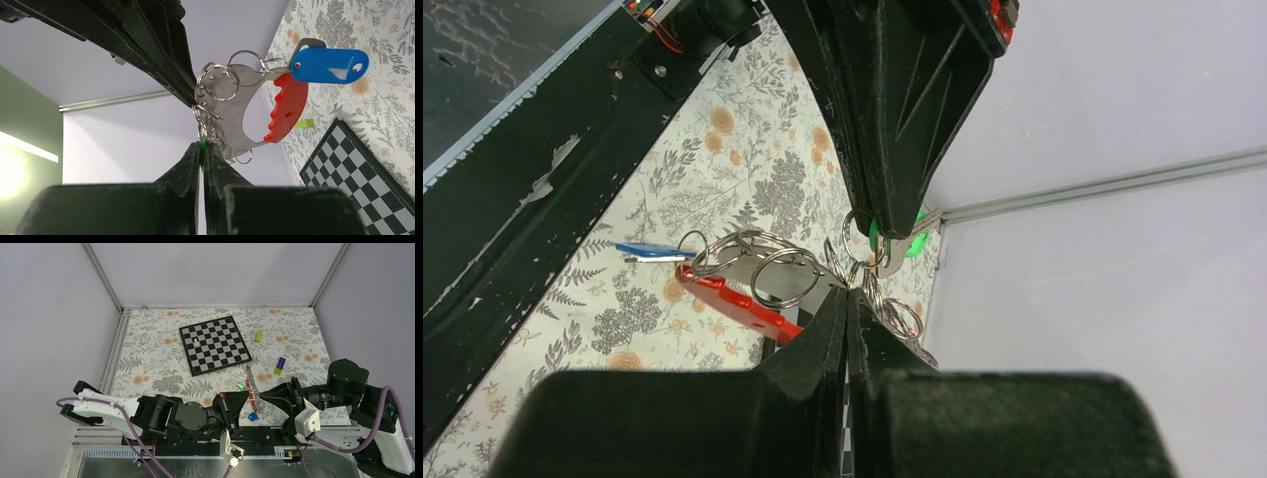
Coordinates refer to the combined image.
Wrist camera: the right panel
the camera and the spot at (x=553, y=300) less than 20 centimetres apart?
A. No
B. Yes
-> A. No
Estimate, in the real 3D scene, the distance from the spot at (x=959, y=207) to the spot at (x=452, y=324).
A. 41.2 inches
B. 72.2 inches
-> A. 41.2 inches
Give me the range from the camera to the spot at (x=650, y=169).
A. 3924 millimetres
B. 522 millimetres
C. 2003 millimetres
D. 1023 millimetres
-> B. 522 millimetres
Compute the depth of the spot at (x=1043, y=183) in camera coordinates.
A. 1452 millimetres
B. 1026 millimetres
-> B. 1026 millimetres
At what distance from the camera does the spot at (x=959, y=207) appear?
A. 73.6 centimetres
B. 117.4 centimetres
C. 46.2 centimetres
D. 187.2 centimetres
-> B. 117.4 centimetres
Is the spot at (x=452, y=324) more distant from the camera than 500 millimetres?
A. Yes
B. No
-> B. No
